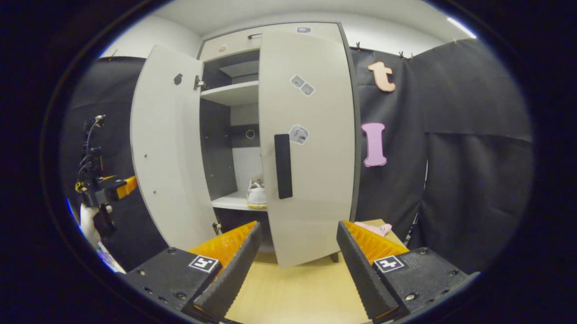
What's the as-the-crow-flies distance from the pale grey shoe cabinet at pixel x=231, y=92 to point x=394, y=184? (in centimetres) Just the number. 116.6
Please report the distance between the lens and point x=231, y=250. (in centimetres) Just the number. 9.1
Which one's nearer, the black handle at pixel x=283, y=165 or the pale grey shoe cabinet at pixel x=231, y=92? black handle
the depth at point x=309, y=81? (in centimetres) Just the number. 35.5
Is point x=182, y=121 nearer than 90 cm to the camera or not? yes
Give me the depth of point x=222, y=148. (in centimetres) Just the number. 65.3
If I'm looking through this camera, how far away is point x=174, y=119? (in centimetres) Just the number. 34.4
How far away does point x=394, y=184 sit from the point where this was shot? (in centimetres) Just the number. 94.7
